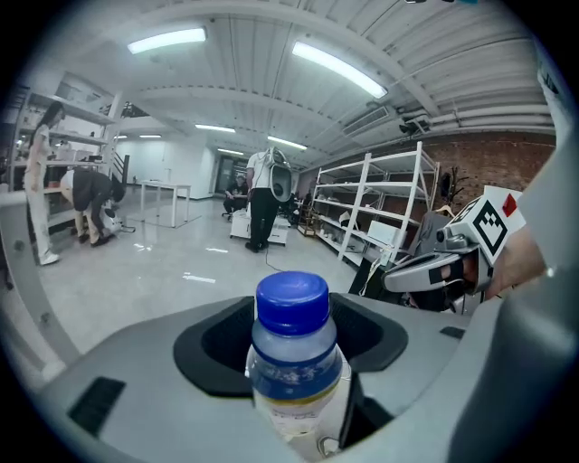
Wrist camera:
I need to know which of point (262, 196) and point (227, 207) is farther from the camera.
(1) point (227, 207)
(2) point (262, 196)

(1)

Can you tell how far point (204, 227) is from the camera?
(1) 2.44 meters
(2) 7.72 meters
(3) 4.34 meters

(1)

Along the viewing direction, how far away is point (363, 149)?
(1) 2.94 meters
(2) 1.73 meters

(1)

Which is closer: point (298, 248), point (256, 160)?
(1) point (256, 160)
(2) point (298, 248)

(1)

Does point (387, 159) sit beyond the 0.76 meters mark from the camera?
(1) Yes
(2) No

(1)

